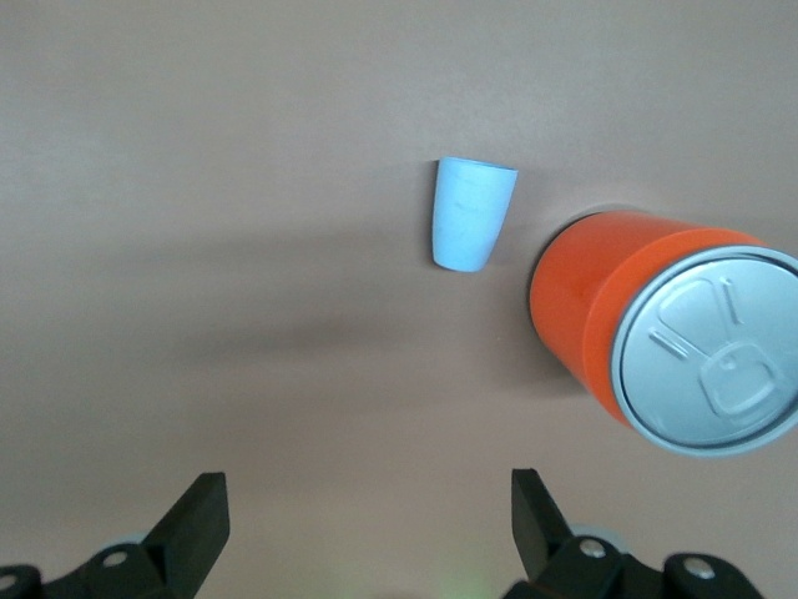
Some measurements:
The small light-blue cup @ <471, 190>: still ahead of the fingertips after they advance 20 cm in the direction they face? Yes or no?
yes
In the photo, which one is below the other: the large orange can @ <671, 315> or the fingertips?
the fingertips
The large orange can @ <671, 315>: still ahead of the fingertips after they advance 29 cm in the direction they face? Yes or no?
no
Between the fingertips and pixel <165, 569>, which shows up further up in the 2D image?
the fingertips
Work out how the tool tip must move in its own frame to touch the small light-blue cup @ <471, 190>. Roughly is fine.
right 8 cm, up 13 cm, forward 30 cm
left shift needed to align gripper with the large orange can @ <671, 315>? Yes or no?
no
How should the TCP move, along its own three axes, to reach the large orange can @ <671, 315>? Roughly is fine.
right 20 cm, up 3 cm, forward 18 cm
